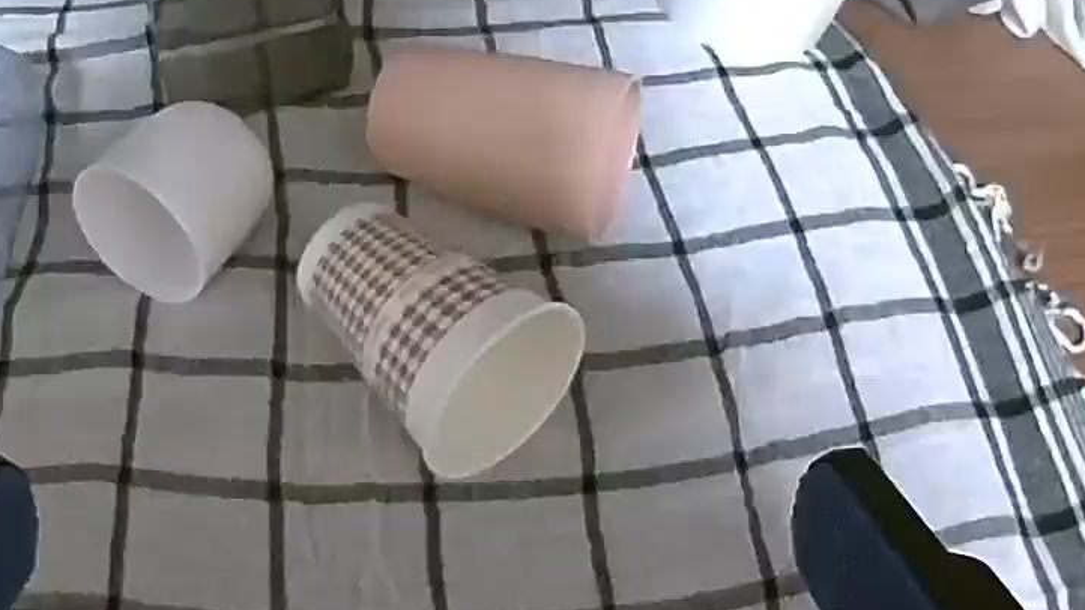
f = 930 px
Suppose the white cup at (178, 194) is to be moved into the checked paper cup at (471, 356)'s column of the photo. Is the needed shift toward the left?
No
Scanning sideways across the image, starting from which edge, left or right, would the white cup at (178, 194) turn up later?
Right
